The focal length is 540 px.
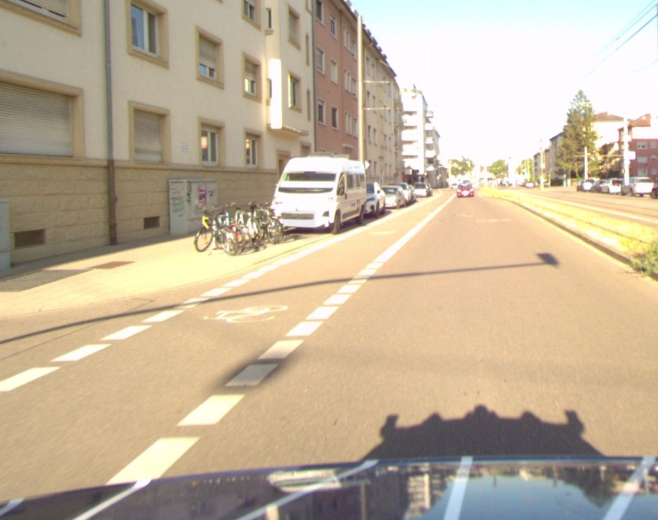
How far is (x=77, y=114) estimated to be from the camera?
13869 millimetres

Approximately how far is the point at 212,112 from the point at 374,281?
12.9 meters

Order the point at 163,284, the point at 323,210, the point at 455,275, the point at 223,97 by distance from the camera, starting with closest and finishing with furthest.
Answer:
the point at 455,275 < the point at 163,284 < the point at 323,210 < the point at 223,97

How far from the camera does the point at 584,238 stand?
12382 mm

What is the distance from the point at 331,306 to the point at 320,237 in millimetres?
9711

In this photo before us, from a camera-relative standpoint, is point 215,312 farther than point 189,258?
No

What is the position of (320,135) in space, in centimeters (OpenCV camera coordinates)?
(-22, -746, 3270)

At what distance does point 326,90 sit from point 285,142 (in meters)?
8.75

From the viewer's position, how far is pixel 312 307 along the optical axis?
25.9 feet

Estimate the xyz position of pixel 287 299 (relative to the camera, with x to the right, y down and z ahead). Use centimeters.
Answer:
(-48, 55, 853)

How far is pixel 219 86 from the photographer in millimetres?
20283

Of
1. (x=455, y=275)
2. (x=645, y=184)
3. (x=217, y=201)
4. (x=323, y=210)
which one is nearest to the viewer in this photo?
(x=455, y=275)

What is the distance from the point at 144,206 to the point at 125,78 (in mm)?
3423

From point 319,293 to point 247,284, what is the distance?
1766 millimetres

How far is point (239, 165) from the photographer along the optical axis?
22.2m

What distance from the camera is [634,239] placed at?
12.4 meters

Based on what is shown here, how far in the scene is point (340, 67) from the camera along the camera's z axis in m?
37.1

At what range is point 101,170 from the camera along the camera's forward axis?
14.8 m

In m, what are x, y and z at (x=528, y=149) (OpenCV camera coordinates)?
(27.84, -15.11, 69.66)

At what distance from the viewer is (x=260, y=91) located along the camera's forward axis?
23890mm

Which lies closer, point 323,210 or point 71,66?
point 71,66

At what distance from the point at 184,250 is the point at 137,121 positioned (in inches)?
167
